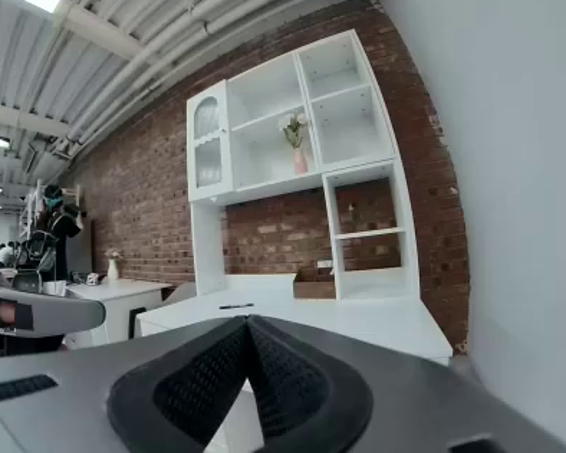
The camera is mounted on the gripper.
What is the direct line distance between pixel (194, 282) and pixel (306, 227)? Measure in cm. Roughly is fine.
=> around 89 cm
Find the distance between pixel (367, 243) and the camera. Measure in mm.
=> around 1086 mm
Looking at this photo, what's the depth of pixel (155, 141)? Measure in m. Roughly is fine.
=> around 1.73 m
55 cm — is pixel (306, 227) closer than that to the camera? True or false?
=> false
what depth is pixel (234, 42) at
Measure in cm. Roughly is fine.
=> around 139 cm
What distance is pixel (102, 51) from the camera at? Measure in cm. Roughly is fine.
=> around 127 cm
